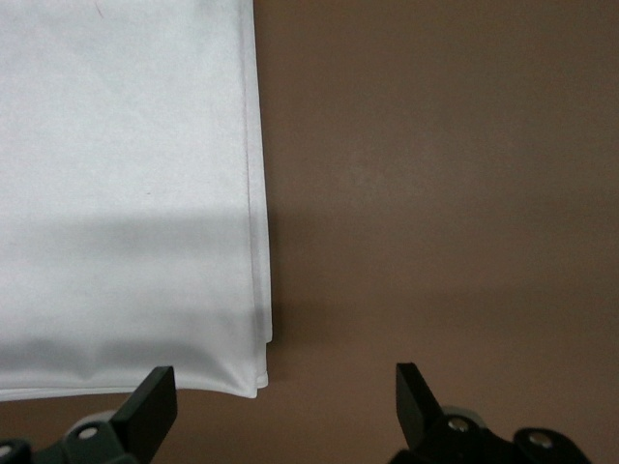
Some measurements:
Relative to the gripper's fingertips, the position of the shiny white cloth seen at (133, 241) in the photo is higher.
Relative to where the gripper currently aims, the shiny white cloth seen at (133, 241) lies 126 mm to the left and 39 mm up.
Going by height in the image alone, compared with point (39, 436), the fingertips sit higher.
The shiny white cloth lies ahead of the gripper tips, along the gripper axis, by 133 mm.
